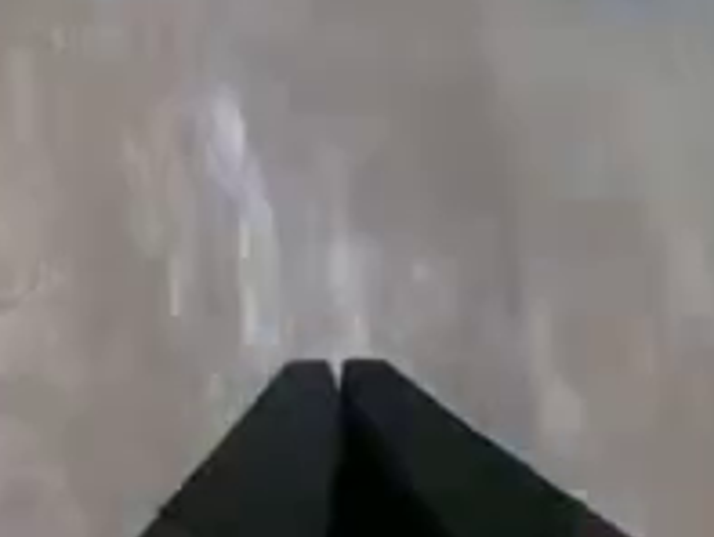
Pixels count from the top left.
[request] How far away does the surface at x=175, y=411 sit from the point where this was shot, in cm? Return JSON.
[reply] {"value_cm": 18.8}
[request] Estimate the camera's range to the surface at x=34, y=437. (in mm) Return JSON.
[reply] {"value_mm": 184}
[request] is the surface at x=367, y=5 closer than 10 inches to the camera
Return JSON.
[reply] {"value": true}
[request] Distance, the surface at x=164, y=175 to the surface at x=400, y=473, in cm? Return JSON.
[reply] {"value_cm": 12.7}
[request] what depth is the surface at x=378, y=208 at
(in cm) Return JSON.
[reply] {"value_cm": 20.1}
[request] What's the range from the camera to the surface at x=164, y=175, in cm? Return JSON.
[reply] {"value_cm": 20.0}
